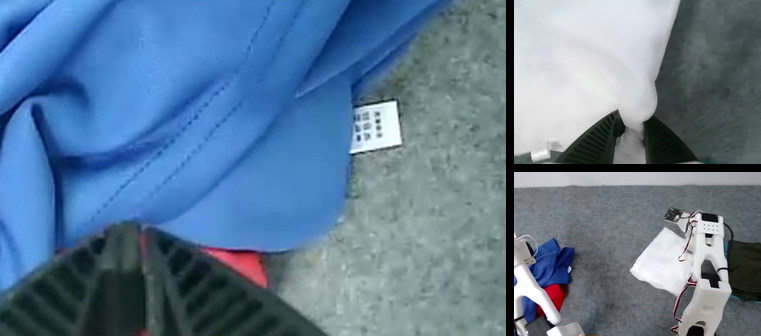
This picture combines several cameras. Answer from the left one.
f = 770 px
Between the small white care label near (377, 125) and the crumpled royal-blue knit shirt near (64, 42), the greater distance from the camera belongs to the small white care label.
